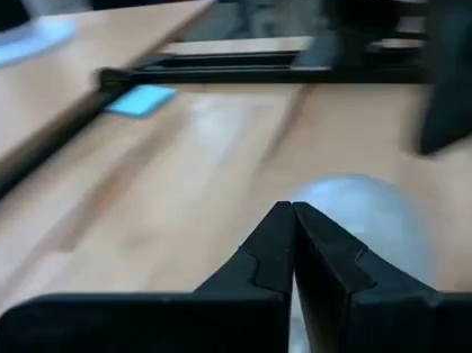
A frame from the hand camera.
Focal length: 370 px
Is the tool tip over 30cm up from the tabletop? nope
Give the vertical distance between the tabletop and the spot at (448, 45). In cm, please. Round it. 19
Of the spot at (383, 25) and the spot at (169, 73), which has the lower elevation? spot at (169, 73)
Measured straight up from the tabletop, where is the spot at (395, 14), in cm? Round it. 17
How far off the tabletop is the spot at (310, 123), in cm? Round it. 0
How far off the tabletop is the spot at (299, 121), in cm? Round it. 0
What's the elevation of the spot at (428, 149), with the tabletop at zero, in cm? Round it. 16
